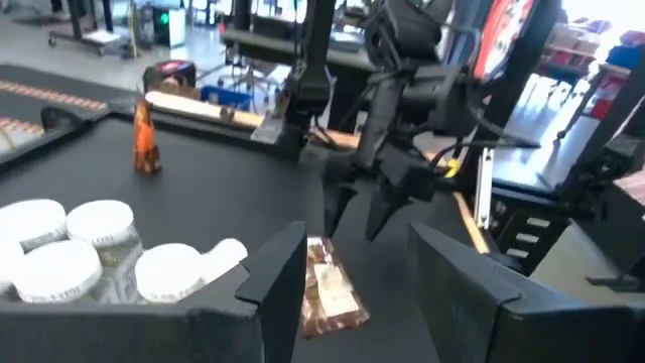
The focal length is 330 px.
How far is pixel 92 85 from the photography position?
286.0 centimetres

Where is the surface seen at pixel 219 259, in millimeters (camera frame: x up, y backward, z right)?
(-70, -305, -99)

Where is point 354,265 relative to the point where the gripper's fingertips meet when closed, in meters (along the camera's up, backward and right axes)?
(-0.088, -0.323, 0.028)

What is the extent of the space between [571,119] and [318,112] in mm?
4561

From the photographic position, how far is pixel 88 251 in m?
0.23

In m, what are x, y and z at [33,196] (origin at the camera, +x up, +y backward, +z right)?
(-0.015, -0.418, -0.377)

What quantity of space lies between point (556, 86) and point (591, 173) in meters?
4.72

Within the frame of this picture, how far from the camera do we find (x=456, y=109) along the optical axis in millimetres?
337

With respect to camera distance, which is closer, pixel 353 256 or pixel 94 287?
pixel 94 287

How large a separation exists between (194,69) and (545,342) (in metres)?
3.01

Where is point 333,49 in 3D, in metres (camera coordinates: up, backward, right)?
(0.353, -0.854, 0.021)

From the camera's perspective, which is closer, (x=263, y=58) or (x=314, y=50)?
(x=314, y=50)

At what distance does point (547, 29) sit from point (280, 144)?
48.9 cm

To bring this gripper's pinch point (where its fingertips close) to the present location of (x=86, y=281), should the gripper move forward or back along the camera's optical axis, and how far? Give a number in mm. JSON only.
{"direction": "forward", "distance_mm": 107}

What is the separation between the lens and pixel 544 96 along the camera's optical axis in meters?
4.42

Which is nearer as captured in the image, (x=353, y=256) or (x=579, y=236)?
(x=353, y=256)

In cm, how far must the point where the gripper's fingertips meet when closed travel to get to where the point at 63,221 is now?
25.2

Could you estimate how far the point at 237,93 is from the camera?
288.3cm

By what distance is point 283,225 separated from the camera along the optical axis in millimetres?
473

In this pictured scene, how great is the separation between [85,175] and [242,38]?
0.62 meters

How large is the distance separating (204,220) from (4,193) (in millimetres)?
246

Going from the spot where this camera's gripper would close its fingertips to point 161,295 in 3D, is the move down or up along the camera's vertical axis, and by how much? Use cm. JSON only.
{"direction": "down", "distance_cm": 5.5}

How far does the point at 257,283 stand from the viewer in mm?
66

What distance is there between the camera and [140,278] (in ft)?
0.71

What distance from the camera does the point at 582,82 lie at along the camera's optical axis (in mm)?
4147

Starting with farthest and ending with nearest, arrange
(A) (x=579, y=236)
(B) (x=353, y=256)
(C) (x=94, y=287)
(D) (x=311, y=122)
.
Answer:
(A) (x=579, y=236), (D) (x=311, y=122), (B) (x=353, y=256), (C) (x=94, y=287)

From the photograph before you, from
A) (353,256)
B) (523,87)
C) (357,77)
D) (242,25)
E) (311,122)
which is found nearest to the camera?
(353,256)
